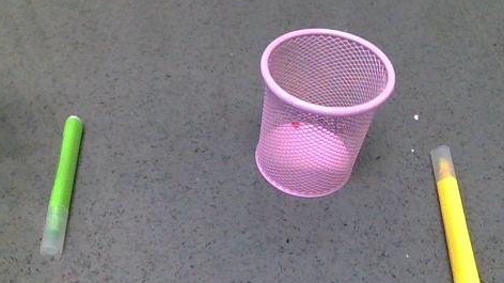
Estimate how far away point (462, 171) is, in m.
0.355
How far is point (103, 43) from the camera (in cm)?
46.2
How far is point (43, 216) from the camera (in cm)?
32.0
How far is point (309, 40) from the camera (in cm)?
31.6
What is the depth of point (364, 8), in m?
0.517
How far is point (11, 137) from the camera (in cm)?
37.4
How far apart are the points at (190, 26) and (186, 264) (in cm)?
30.2
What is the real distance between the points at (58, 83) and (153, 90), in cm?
10.1
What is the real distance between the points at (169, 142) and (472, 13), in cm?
41.8
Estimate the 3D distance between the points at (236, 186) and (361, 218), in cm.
10.2
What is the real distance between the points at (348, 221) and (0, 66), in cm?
37.9
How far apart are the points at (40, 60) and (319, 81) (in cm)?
29.9
